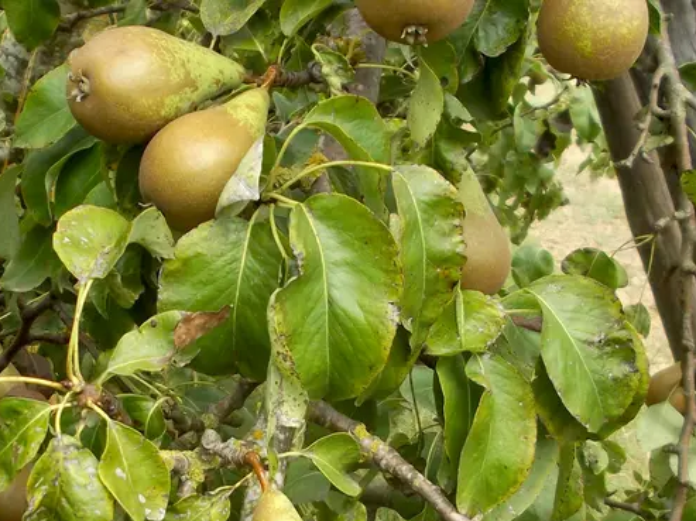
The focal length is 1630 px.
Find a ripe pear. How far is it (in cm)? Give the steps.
Location: (143, 82)
Opposite edges: (67, 93), (244, 69)
Size in the image = √((244 - 67)² + (93 - 69)²) = 179 px
Actual size ≈ 9.1 cm
Distance from the camera = focal length × actual size / size in the image = 1630 × 9.1 / 179 = 82.9 cm
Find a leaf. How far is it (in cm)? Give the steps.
Location: (339, 297)
Opposite edges: (338, 400), (340, 195)
Size in the image = √((340 - 338)² + (400 - 195)²) = 205 px
Actual size ≈ 9.9 cm
Distance from the camera = focal length × actual size / size in the image = 1630 × 9.9 / 205 = 78.7 cm
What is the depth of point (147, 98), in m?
0.826
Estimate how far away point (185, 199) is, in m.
0.810
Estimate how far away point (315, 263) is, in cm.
78.7
